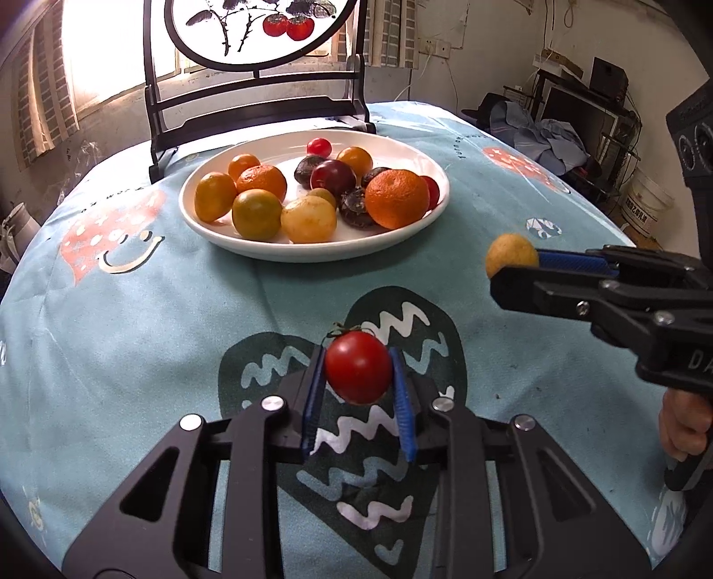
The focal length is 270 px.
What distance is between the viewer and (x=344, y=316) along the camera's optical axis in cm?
16.5

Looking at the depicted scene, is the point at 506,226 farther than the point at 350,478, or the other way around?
the point at 506,226

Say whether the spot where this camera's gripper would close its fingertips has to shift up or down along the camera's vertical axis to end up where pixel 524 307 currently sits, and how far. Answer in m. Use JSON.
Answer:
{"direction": "up", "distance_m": 0.025}

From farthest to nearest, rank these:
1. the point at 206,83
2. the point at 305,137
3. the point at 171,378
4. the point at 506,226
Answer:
1. the point at 206,83
2. the point at 305,137
3. the point at 506,226
4. the point at 171,378

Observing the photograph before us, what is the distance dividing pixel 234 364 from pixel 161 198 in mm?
235

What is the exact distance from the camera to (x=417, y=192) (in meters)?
0.172

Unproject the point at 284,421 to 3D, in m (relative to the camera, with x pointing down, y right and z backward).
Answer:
(0.042, -0.022, -0.073)

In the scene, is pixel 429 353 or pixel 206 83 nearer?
pixel 429 353

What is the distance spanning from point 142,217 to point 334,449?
0.948ft

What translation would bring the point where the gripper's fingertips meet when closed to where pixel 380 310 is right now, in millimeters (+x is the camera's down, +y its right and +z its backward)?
(-17, 15, -39)

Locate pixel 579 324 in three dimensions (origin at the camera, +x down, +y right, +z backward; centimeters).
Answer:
(3.3, 17.7, -16.3)

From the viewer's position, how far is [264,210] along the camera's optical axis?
0.182 meters

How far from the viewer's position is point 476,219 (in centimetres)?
24.6

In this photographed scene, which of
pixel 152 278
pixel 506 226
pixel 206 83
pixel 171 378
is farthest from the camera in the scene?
pixel 206 83

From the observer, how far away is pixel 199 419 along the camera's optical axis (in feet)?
0.211

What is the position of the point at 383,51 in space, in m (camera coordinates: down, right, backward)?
(-0.790, 0.090, -0.686)

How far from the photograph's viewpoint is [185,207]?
18.4 centimetres

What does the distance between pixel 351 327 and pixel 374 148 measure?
25.4 cm

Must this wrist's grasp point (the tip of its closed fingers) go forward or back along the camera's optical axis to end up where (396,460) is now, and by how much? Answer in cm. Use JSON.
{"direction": "back", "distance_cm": 1.9}

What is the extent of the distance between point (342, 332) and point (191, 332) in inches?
3.76

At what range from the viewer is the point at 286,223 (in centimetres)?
17.7

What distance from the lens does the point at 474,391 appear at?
0.137 m

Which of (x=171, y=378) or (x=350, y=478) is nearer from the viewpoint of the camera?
(x=350, y=478)

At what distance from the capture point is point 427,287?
0.611ft

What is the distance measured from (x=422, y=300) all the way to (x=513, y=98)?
1500mm

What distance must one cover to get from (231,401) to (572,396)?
0.211 metres

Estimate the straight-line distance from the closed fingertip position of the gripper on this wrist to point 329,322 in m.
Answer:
0.037
